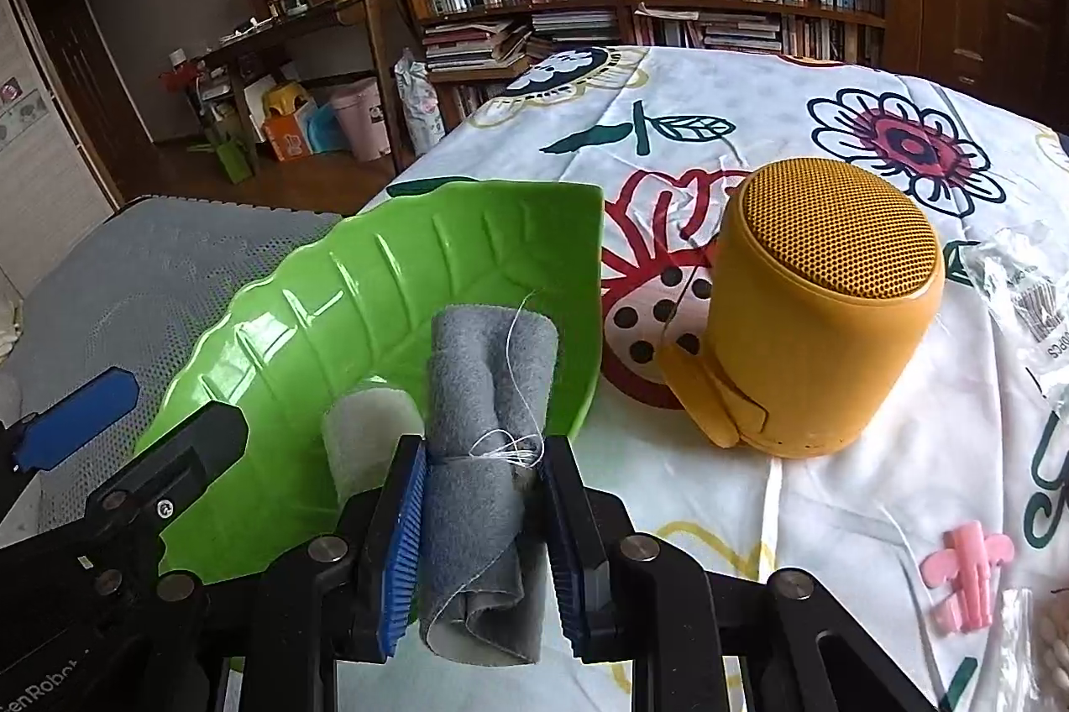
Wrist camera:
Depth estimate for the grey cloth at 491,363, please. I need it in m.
0.123m
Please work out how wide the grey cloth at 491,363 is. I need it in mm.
23mm
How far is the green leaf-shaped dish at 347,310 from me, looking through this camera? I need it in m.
0.250m
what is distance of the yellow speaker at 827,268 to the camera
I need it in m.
0.105m
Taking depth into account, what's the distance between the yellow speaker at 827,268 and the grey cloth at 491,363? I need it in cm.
8.6cm
